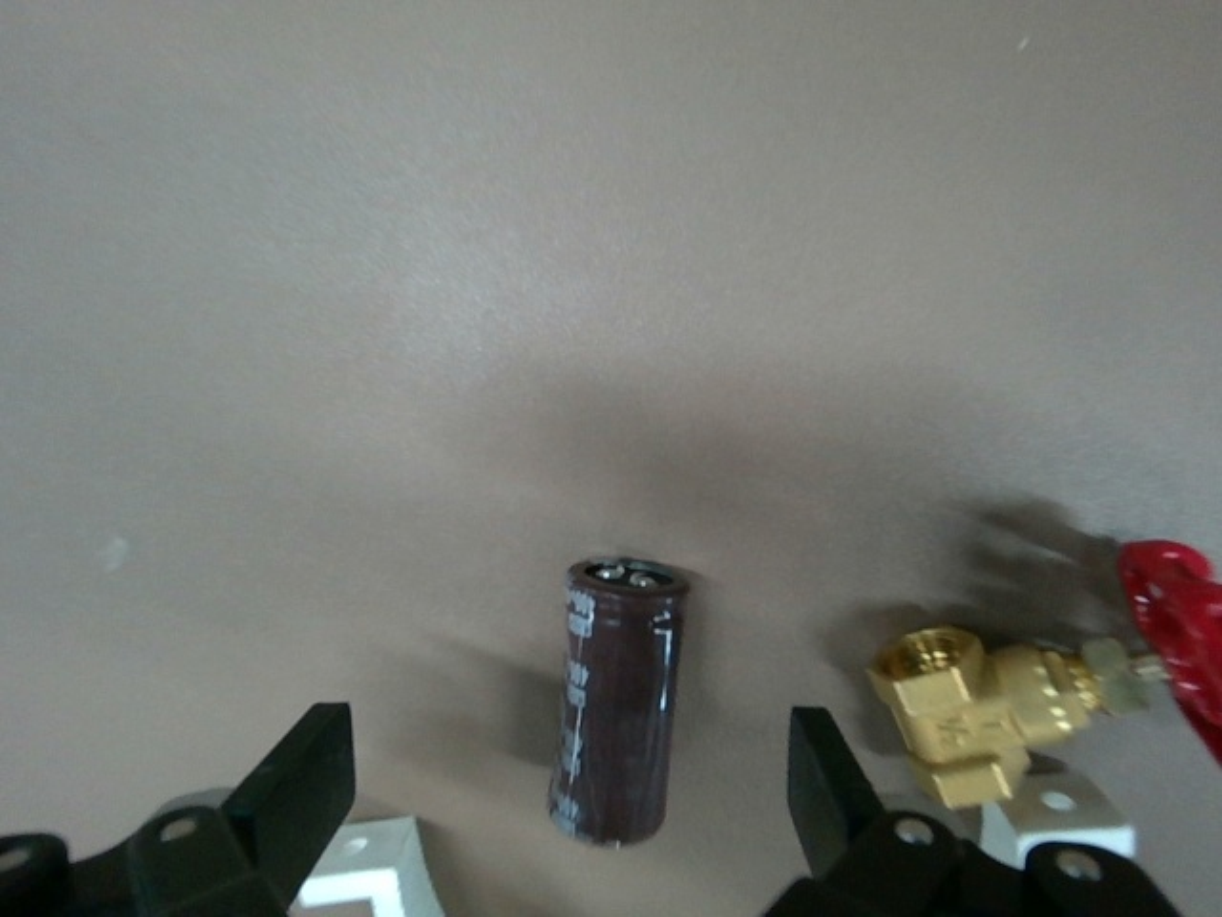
In the photo, is the red handle further right or further left than the capacitor?
right
is a 40 millimetres opening between the fingers wide enough for the capacitor? (yes/no)
yes
